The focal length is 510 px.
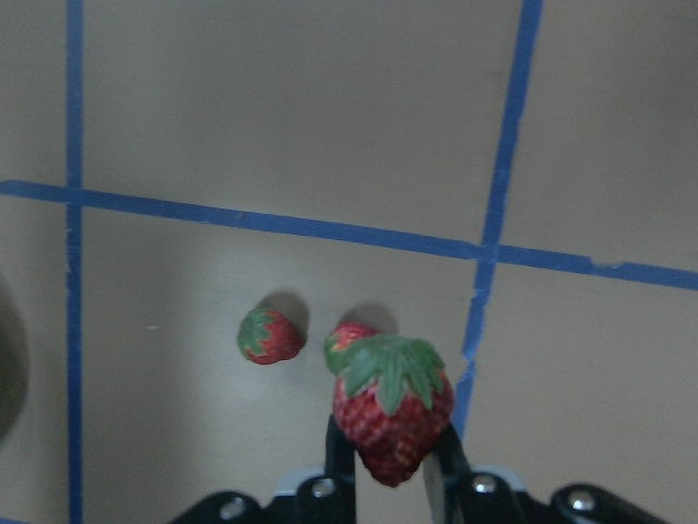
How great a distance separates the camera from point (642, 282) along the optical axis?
0.271 metres

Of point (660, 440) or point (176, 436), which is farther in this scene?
point (176, 436)

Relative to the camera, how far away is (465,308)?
0.931 feet

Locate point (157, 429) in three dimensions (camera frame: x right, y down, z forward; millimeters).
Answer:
(-122, 105, 320)

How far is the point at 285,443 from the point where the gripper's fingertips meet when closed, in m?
0.170

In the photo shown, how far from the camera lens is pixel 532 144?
26.3 cm

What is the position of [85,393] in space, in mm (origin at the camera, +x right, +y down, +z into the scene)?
(-168, 82, 320)

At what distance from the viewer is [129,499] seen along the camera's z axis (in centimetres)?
33.4

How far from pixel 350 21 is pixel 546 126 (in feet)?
0.375

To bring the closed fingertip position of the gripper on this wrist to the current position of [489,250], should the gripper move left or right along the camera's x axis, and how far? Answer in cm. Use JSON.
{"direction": "right", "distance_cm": 6.3}

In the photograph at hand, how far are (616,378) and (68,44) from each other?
356 mm

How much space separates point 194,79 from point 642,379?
0.297 m

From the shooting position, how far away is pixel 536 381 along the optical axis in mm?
288

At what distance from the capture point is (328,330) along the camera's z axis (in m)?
0.295

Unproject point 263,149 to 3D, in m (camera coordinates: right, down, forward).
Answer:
(-0.048, -0.063, 0.277)

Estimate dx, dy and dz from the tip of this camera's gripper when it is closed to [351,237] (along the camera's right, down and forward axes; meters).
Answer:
(-0.012, -0.072, 0.121)

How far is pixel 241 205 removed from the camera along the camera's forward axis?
0.285 metres

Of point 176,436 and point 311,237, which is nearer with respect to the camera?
point 311,237

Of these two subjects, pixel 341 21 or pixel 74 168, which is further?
pixel 74 168

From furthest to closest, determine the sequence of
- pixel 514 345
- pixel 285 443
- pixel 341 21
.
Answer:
pixel 285 443 → pixel 514 345 → pixel 341 21

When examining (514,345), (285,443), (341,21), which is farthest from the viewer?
(285,443)

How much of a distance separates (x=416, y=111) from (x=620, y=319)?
0.518ft

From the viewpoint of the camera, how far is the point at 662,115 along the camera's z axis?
25.3 centimetres

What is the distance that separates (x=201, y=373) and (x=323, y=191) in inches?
5.30

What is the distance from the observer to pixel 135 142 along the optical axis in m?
0.284

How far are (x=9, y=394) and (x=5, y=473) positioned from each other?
0.196ft

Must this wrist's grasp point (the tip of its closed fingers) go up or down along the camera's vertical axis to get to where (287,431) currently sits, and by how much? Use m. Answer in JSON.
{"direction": "down", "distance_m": 0.045}
